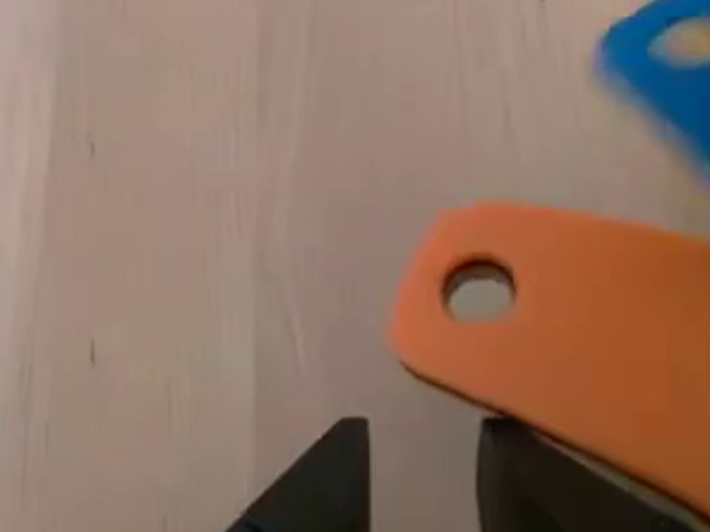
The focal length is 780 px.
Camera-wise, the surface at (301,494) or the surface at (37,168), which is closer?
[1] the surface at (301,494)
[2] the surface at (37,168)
1
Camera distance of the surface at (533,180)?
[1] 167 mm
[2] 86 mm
1
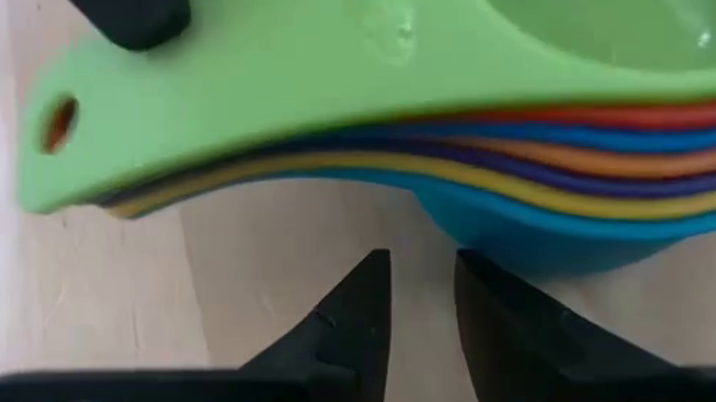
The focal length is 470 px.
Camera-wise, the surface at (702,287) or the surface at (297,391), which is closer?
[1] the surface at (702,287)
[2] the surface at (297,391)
2
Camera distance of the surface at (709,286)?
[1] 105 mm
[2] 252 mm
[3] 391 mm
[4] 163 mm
1
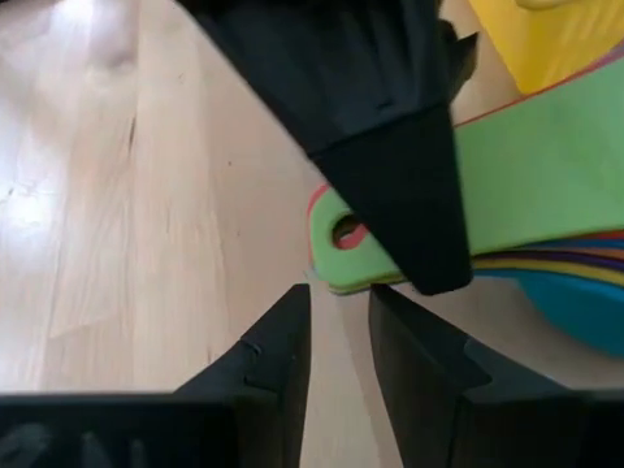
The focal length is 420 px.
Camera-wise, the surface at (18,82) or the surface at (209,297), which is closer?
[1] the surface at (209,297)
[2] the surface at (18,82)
1
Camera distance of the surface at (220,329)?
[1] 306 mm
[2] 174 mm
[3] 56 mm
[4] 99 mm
2
